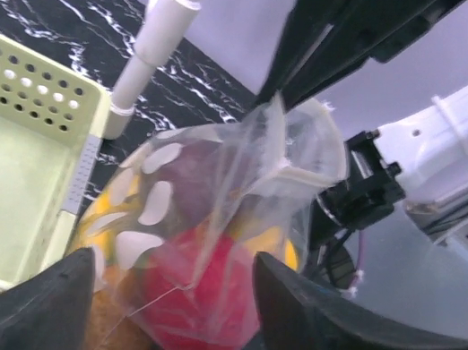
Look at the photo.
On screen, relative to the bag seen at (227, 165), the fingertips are lower.
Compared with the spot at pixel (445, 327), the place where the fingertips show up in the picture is higher.
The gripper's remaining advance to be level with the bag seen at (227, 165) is 6 centimetres.
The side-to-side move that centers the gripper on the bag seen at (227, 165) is 3 centimetres to the right.
